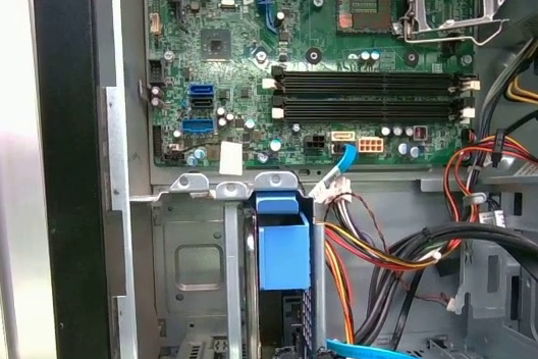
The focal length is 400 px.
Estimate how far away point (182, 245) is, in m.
0.318
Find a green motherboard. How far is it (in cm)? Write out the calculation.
Position in the image: (287, 64)
Endpoints: (148, 69), (473, 69)
Size in the image = 473 - 148 = 325 px
Physical size ≈ 24.6 cm
Depth = focal length * physical size / size in the image = 400 * 24.6 / 325 = 30.3 cm
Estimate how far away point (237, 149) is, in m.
0.256
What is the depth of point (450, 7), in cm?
30.4
